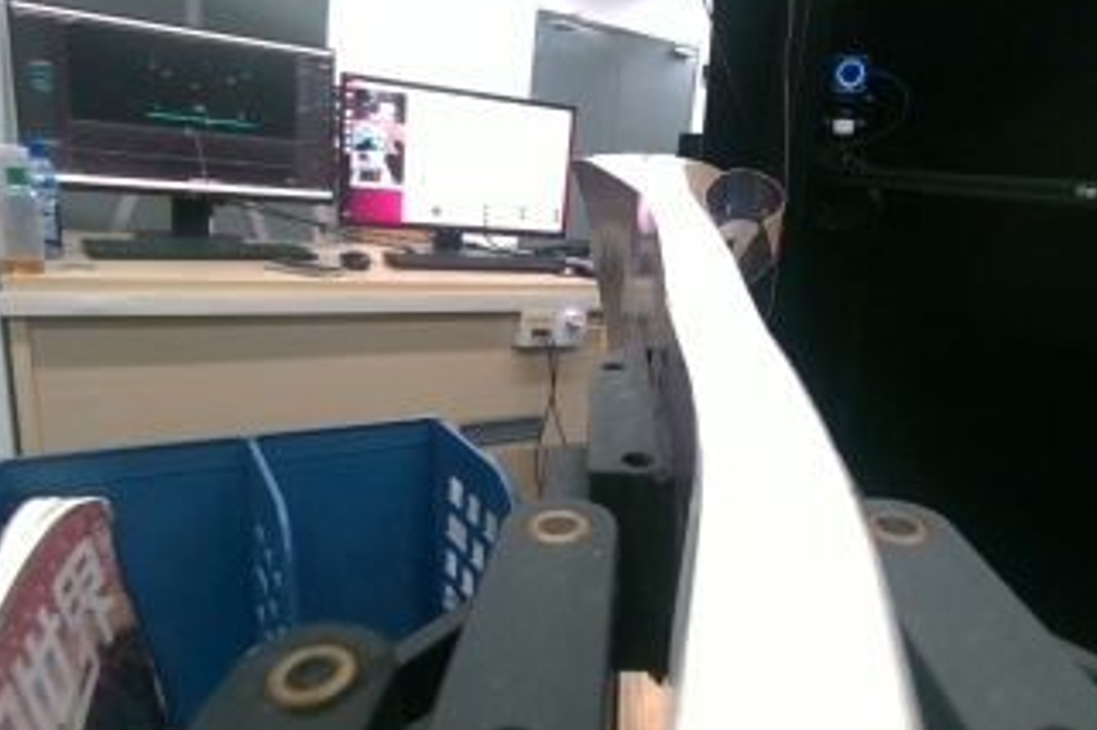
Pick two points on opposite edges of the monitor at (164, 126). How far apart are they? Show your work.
True span ~ 35.1 cm
Edge pixels: (154, 192), (181, 30)
Apparent span = sqrt((181 - 154)**2 + (192 - 30)**2) = 164 px
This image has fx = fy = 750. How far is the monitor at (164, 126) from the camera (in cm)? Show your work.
Depth = focal length * true span / apparent span = 750 * 35.1 / 164 = 160.5 cm
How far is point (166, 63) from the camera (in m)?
1.577
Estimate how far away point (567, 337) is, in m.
1.782
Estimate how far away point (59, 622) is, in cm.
23.9
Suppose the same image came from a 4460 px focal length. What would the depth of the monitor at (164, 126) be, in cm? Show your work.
Depth = focal length * true span / apparent span = 4460 * 35.1 / 164 = 954.5 cm
